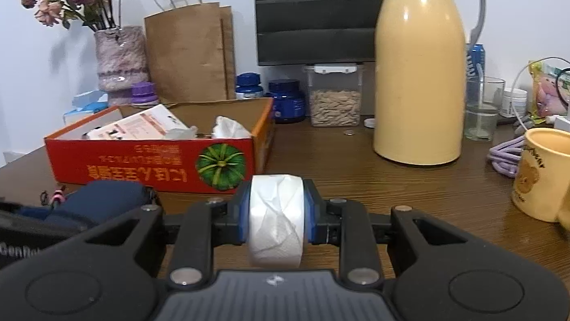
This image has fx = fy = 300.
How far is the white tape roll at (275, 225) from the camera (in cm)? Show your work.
True size ≈ 2.0 cm
Edge pixels: (249, 221), (304, 221)
Apparent size = 304 - 249 = 55 px
Distance = focal length * true size / apparent size = 300 * 2.0 / 55 = 10.9 cm
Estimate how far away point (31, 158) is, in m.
0.480
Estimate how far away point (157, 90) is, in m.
0.698
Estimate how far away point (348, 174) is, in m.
0.387
